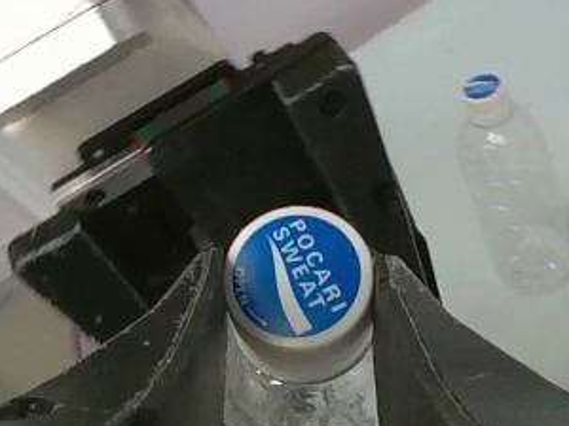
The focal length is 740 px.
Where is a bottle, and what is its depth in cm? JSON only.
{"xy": [501, 144], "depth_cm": 50.1}
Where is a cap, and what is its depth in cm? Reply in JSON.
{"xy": [298, 267], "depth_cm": 13.7}
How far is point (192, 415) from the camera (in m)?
0.079
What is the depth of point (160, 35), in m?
0.189
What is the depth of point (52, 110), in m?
0.190
